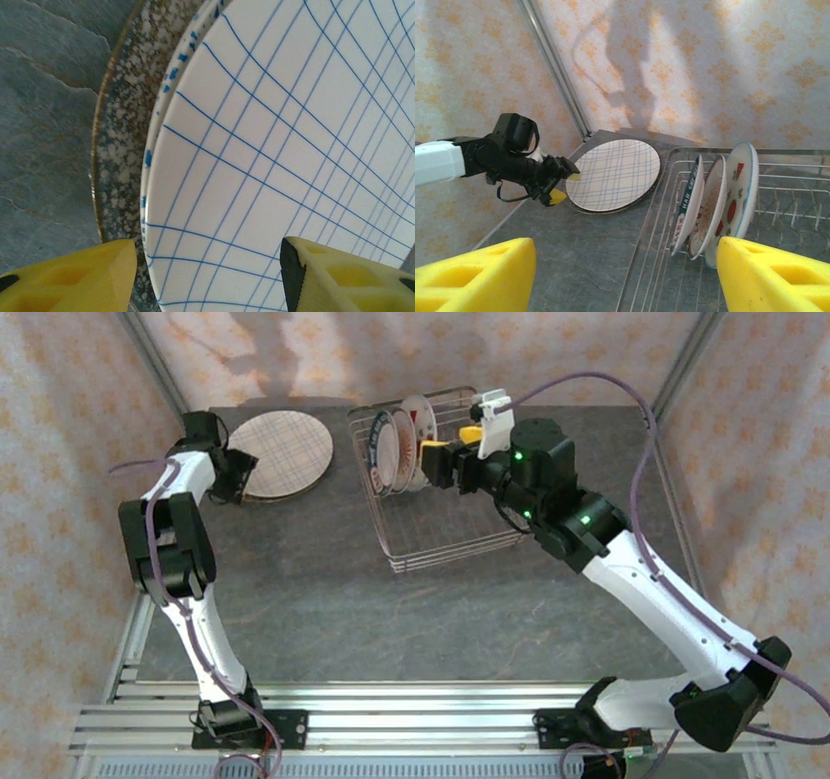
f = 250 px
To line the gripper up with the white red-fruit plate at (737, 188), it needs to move 0.181 m right.
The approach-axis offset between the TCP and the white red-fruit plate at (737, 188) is 0.273 m.
